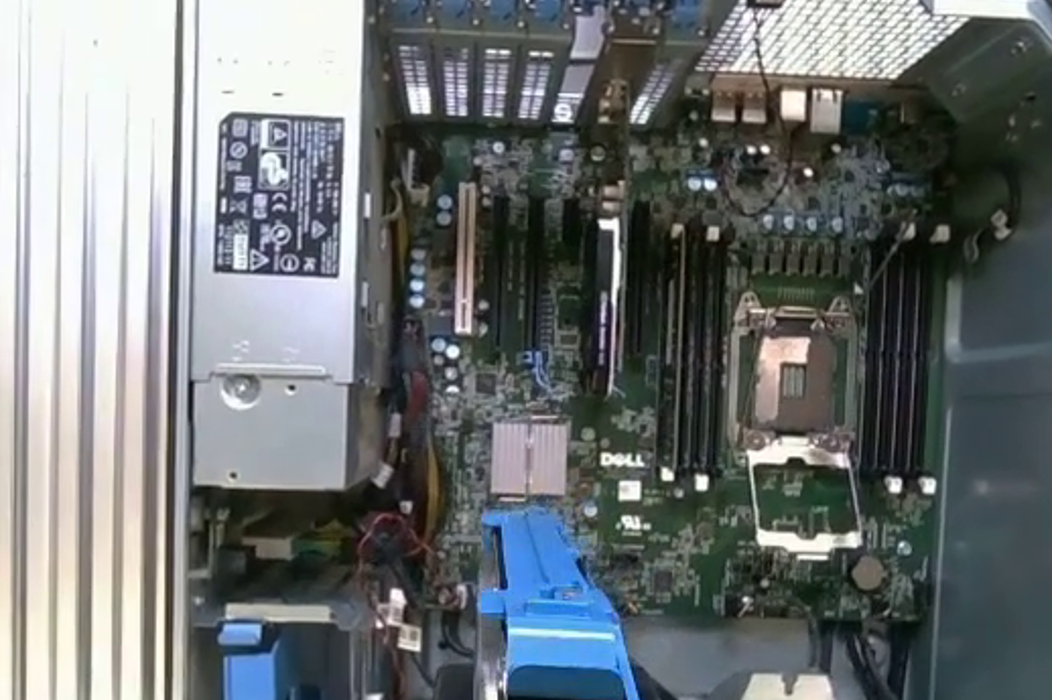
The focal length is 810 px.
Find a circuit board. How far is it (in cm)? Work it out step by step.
Location: (813, 216)
Edge pixels: (671, 613), (678, 132)
Apparent size = sqrt((678 - 671)**2 + (613 - 132)**2) = 481 px
Real size ~ 28.6 cm
Distance = focal length * real size / apparent size = 810 * 28.6 / 481 = 48.2 cm
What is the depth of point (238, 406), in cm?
32.7
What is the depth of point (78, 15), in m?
0.474
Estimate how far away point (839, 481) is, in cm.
48.4
